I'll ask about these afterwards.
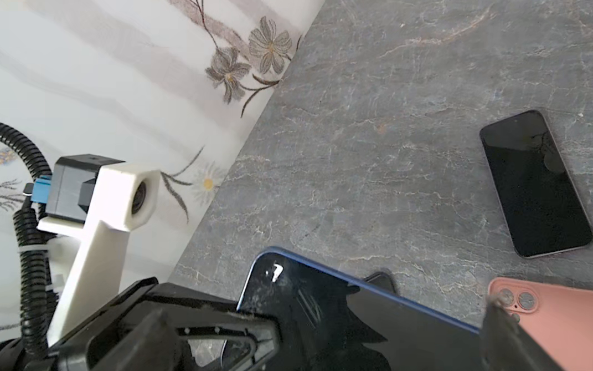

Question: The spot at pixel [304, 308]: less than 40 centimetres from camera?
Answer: Yes

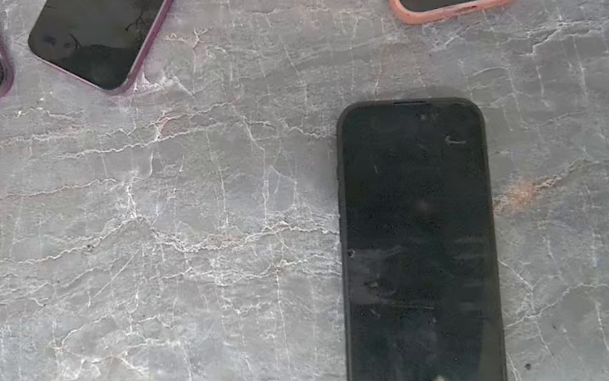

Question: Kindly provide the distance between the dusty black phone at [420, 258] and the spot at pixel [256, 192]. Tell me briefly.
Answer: Somewhere around 8.9 centimetres.

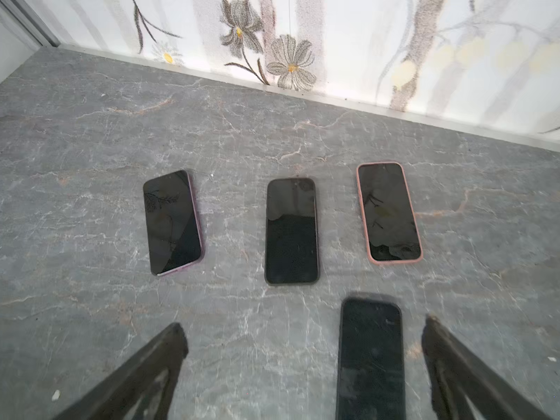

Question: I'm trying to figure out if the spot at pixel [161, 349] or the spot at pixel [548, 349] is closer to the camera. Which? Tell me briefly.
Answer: the spot at pixel [161, 349]

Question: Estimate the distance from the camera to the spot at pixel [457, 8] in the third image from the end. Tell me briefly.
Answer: Approximately 52.5 centimetres.

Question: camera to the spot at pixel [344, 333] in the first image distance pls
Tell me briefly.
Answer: 22.3 centimetres from the camera.

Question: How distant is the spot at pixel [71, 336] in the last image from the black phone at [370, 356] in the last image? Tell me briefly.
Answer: Roughly 36.6 centimetres in a straight line.

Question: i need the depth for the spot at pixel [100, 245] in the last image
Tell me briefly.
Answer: Roughly 37.1 centimetres from the viewpoint.

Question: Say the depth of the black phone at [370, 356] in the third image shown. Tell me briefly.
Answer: About 27.1 centimetres from the camera.

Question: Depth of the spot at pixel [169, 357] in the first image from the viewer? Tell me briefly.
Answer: Depth: 9.5 centimetres.

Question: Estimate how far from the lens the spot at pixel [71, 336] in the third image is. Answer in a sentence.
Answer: Its depth is about 32.8 centimetres.

